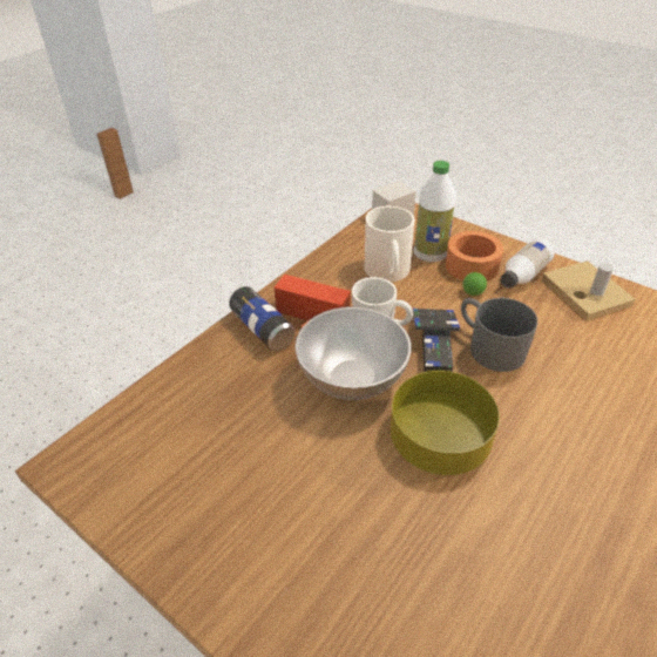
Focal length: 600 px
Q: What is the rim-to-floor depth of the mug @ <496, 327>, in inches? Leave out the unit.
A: 2.9
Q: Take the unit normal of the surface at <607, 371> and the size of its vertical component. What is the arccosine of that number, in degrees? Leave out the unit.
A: 0
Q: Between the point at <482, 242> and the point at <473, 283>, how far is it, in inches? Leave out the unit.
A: 5.3
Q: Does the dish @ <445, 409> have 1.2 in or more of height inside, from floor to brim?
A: yes
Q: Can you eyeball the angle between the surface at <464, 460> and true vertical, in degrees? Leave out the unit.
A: 1
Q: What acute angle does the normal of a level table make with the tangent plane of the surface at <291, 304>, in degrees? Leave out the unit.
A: 0
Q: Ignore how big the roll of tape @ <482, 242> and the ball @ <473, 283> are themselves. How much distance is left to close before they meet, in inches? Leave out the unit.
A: 0.4
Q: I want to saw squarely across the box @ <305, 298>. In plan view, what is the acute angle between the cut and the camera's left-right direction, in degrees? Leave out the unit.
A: 66
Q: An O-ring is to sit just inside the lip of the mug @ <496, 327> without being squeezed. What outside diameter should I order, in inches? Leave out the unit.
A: 3.6
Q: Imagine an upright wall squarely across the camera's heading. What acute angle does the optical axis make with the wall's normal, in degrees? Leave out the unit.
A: 42
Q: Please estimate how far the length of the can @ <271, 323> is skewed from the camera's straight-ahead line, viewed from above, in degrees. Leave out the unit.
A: 37
